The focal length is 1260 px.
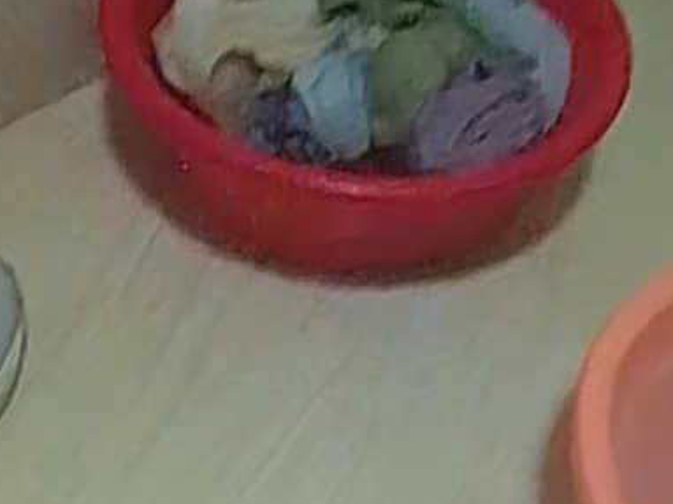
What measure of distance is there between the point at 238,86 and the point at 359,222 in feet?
0.452

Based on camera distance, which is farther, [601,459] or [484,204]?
[484,204]

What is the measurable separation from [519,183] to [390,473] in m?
0.211

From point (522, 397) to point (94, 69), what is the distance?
389mm

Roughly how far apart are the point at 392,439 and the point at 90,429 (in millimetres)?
195

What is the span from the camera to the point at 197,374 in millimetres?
842

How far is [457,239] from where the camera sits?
89.0 cm

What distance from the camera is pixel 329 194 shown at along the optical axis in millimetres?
806

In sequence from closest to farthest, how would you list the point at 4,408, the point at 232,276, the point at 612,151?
the point at 4,408
the point at 232,276
the point at 612,151

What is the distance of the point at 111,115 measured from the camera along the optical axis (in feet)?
2.982

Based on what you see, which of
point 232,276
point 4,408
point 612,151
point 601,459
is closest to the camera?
point 601,459

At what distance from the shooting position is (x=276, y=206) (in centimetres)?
84.3

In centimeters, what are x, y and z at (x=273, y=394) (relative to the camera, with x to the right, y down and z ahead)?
(-4.2, 9.4, 83.1)

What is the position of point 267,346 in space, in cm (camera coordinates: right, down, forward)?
(-4.7, 6.4, 85.5)

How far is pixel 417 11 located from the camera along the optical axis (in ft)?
3.021

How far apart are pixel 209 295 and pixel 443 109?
0.212m

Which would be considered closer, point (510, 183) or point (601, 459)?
point (601, 459)

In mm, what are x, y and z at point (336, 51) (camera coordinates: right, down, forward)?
(0, -144, 902)

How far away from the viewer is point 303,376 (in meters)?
0.836

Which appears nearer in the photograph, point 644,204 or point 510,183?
point 510,183

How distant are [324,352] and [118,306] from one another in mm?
144

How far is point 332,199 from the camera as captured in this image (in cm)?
81.6

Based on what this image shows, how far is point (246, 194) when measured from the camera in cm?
84.4
